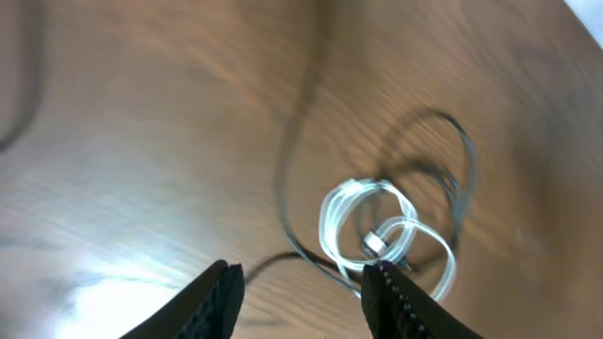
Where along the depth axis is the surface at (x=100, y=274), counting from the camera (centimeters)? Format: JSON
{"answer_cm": 26.0}
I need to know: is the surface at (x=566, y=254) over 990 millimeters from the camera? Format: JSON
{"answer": false}
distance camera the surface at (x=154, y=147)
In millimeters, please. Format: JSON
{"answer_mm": 263}
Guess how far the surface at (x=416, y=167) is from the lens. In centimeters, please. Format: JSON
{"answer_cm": 36.1}
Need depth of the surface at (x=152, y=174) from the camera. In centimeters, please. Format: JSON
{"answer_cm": 26.5}
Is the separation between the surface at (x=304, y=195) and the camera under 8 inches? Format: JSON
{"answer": false}
